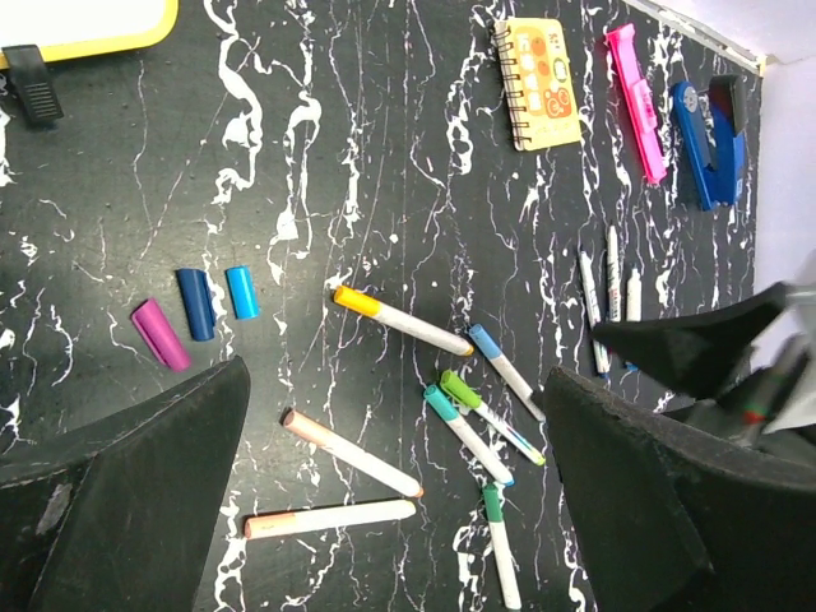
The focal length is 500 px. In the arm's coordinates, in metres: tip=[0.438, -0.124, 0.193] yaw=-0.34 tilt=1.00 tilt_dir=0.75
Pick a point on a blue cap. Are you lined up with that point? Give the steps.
Blue cap: at (194, 286)
Spot straight below the gripper: (223, 334)
Offset right in the picture ≈ -0.017 m
Offset up in the picture ≈ 0.028 m
Picture right, in the arm's axes = (cos(yaw), sin(yaw)) = (cos(-0.34), sin(-0.34)) = (0.943, -0.333)
Picture up, in the arm's axes = (-sin(yaw), cos(yaw)) = (0.333, 0.943)
Move = offset right · picture right + offset up · picture up = -0.017 · (0.943, -0.333) + 0.028 · (0.333, 0.943) = (-0.007, 0.032) m
Target = tip + move = (0.438, -0.124) + (-0.007, 0.032) = (0.431, -0.092) m
Length of the move = √((-0.007)² + 0.032²) = 0.033 m
Lined up (within 0.02 m)? 0.033 ≥ 0.02, so no
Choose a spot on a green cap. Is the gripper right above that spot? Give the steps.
Green cap: at (451, 383)
Spot straight below the gripper: (223, 334)
Offset right in the picture ≈ 0.166 m
Offset up in the picture ≈ -0.043 m
Picture right, in the arm's axes = (cos(yaw), sin(yaw)) = (cos(-0.34), sin(-0.34)) = (0.943, -0.333)
Picture up, in the arm's axes = (-sin(yaw), cos(yaw)) = (0.333, 0.943)
Move = offset right · picture right + offset up · picture up = 0.166 · (0.943, -0.333) + (-0.043) · (0.333, 0.943) = (0.142, -0.096) m
Target = tip + move = (0.438, -0.124) + (0.142, -0.096) = (0.580, -0.220) m
Length of the move = √(0.142² + (-0.096)²) = 0.171 m
Lined up (within 0.02 m)? 0.171 ≥ 0.02, so no
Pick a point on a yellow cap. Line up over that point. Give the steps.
Yellow cap: at (349, 298)
Spot straight below the gripper: (223, 334)
Offset right in the picture ≈ 0.080 m
Offset up in the picture ≈ 0.021 m
Picture right, in the arm's axes = (cos(yaw), sin(yaw)) = (cos(-0.34), sin(-0.34)) = (0.943, -0.333)
Picture up, in the arm's axes = (-sin(yaw), cos(yaw)) = (0.333, 0.943)
Move = offset right · picture right + offset up · picture up = 0.080 · (0.943, -0.333) + 0.021 · (0.333, 0.943) = (0.082, -0.007) m
Target = tip + move = (0.438, -0.124) + (0.082, -0.007) = (0.520, -0.131) m
Length of the move = √(0.082² + (-0.007)²) = 0.082 m
Lined up already (within 0.02 m)? 0.082 ≥ 0.02, so no
